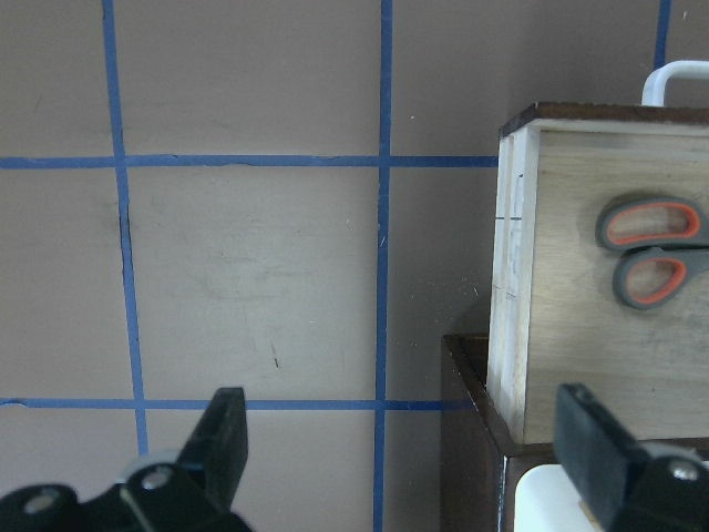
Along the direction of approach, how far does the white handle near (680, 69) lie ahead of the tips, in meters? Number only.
0.192
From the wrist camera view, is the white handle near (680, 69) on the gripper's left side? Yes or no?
no
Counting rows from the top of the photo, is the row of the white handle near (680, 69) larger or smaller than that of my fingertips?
smaller
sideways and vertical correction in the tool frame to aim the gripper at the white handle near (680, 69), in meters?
right by 0.180, up by 0.123
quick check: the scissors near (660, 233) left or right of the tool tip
right
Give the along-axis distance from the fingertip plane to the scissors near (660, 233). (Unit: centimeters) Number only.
22.1
